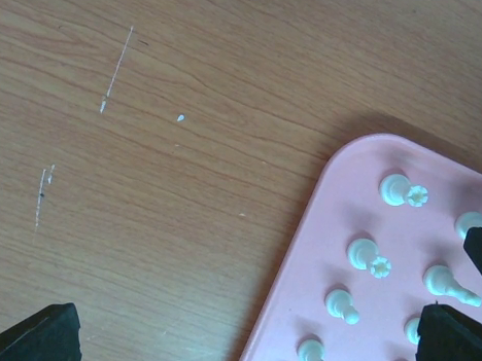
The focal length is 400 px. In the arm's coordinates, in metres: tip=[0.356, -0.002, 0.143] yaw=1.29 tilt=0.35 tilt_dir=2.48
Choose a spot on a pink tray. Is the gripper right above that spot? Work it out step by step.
Pink tray: pixel (347, 210)
Going straight down, the gripper lands at: (217, 221)
Offset right in the image: about 0.073 m
Offset up in the image: about 0.006 m
Image right, in the arm's axes = (cos(yaw), sin(yaw)) = (cos(1.29), sin(1.29)) = (0.277, 0.961)
Image up, in the arm's axes = (-sin(yaw), cos(yaw)) = (-0.961, 0.277)
Move = offset right * image right + offset up * image up = 0.073 * (0.277, 0.961) + 0.006 * (-0.961, 0.277) = (0.014, 0.072) m
Goal = tip + move = (0.356, -0.002) + (0.014, 0.072) = (0.370, 0.070) m
Length of the move = sqrt(0.014^2 + 0.072^2) = 0.073 m
Lined up (within 0.02 m)? 0.073 >= 0.02, so no
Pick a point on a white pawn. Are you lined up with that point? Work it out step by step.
White pawn: pixel (441, 282)
Going straight down, the gripper lands at: (217, 221)
Offset right in the image: about 0.128 m
Offset up in the image: about -0.036 m
Image right, in the arm's axes = (cos(yaw), sin(yaw)) = (cos(1.29), sin(1.29)) = (0.277, 0.961)
Image up, in the arm's axes = (-sin(yaw), cos(yaw)) = (-0.961, 0.277)
Move = offset right * image right + offset up * image up = 0.128 * (0.277, 0.961) + (-0.036) * (-0.961, 0.277) = (0.070, 0.113) m
Goal = tip + move = (0.356, -0.002) + (0.070, 0.113) = (0.426, 0.111) m
Length of the move = sqrt(0.070^2 + 0.113^2) = 0.133 m
Lined up (within 0.02 m)? 0.133 >= 0.02, so no
